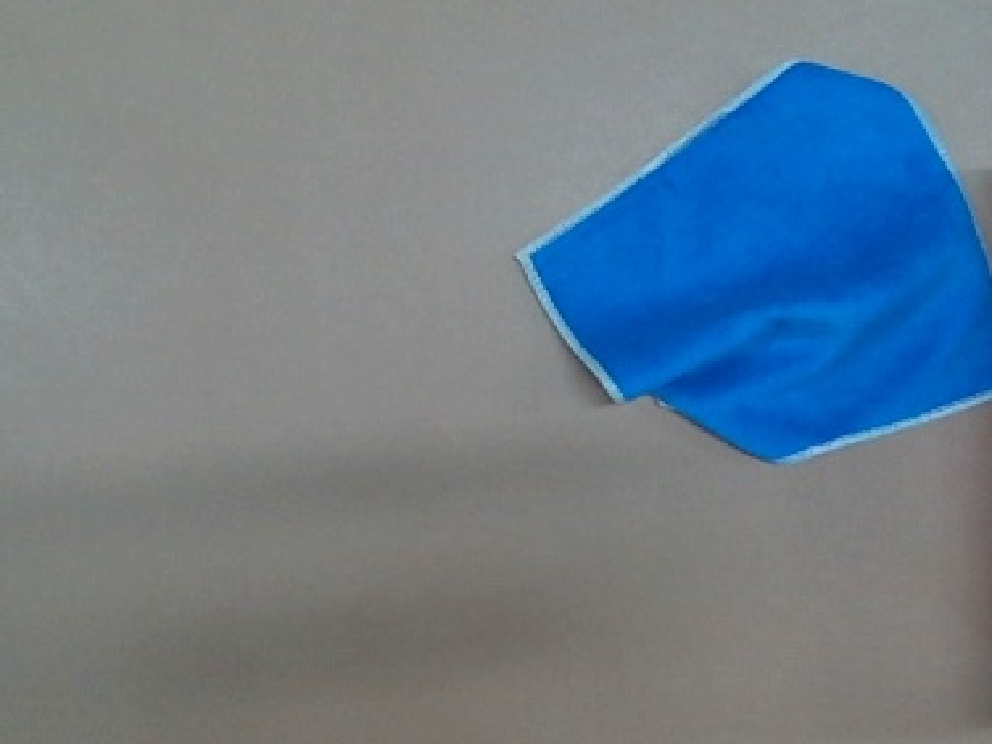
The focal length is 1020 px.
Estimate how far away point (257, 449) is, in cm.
61.5
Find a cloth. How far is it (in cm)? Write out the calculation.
Position in the image: (792, 299)
Edge pixels: (610, 392), (963, 190)
Apparent span = √((963 − 610)² + (392 − 190)²) = 407 px
True span ≈ 22.8 cm
Depth = focal length × true span ÷ apparent span = 1020 × 22.8 ÷ 407 = 57.1 cm
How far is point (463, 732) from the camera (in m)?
0.646
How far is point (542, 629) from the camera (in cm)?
63.1
